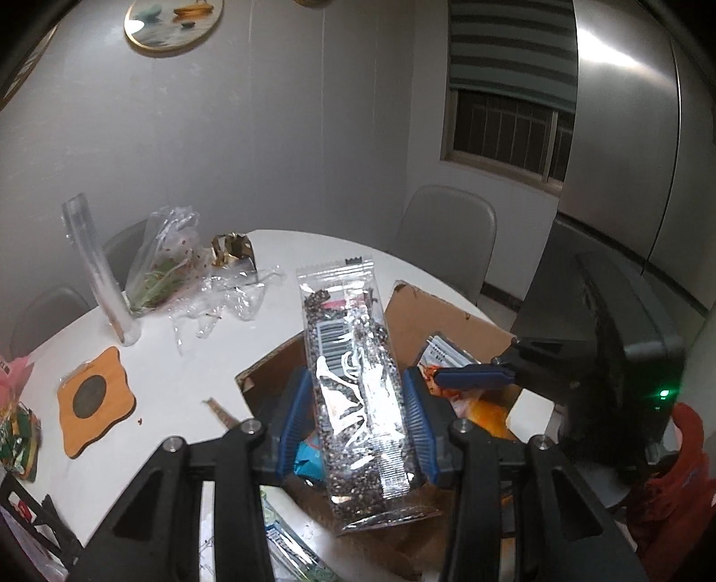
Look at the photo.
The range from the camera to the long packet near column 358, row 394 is 118 mm.
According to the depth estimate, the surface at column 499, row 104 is 1282 mm from the camera.
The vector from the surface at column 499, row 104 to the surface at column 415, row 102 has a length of 595 mm.
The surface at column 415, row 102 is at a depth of 1533 mm.
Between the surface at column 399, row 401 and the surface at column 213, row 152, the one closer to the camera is the surface at column 399, row 401.
